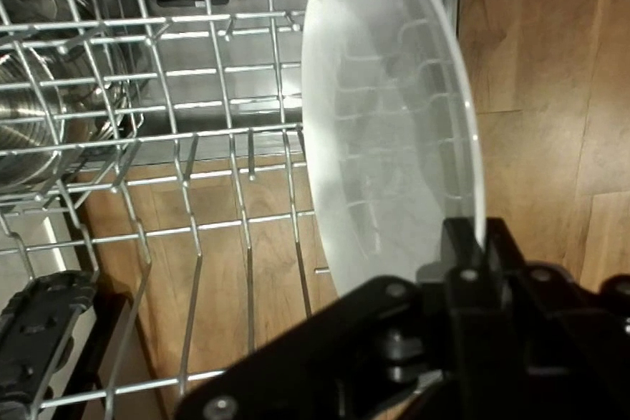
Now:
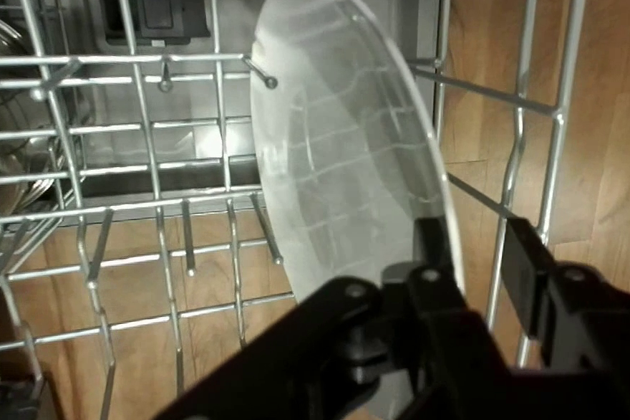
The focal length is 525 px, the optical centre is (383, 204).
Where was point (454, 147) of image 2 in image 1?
[488, 97]
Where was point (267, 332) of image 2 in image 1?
on the gripper
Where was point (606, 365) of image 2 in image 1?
on the gripper
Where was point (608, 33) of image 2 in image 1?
out of view
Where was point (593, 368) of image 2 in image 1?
on the gripper
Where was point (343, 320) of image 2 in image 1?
on the gripper
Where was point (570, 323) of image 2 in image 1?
on the gripper
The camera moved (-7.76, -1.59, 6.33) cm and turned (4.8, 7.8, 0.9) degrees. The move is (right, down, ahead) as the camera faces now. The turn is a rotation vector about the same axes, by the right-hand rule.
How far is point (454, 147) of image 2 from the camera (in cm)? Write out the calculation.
Match in image 1: (488, 97)
Lens distortion: small
Corrected for the turn = (488, 97) rotated by (-4.8, -7.8, -0.9) degrees = (413, 143)
Parallax in x = 413 - 454 = -41 px
Pixels from centre = 413 - 383 = 30 px
Depth = (focal length × move right - pixels from centre × move ahead) / parallax = (525 × (-7.76) - 30 × 6.33) / (-41) = (-4074 - 189.9) / (-41) = -4263.9 / (-41) = 104.0 cm
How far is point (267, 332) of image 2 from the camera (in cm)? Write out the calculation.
Match in image 1: it moves with the camera, so can't triangulate
Depth by eye ≈ 10.5 cm
